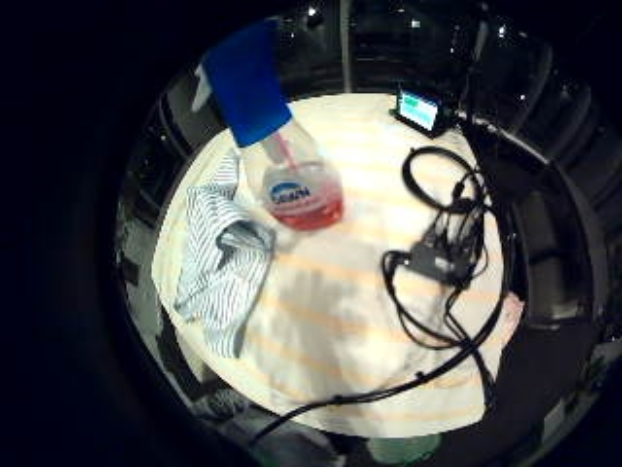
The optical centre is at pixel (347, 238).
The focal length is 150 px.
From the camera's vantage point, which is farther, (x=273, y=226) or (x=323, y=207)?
(x=273, y=226)

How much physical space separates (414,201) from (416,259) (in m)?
0.098

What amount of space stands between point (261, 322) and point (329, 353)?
0.111m

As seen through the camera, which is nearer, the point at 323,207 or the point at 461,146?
the point at 323,207

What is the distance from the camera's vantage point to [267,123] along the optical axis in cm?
7.4

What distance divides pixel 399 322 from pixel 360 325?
0.157ft

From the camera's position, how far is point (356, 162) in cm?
25.9

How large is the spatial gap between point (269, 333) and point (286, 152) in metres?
0.229

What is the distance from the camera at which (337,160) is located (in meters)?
0.267

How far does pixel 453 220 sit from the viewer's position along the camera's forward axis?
193 mm

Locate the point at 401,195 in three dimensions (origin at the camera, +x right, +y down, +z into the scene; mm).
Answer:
(84, -68, 220)

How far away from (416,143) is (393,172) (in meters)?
0.119

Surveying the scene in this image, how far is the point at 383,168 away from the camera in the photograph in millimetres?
245

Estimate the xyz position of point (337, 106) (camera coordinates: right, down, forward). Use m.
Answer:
(-0.037, -0.452, 0.385)

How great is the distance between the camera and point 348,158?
10.44 inches

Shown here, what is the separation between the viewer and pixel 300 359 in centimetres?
15.5

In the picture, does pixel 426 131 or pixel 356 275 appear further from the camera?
pixel 426 131

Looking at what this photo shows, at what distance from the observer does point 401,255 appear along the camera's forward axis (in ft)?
0.559

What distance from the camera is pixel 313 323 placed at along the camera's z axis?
0.172 metres

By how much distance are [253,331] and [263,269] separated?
10.3 cm

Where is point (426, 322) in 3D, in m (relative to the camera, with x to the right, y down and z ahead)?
(0.097, 0.103, 0.152)
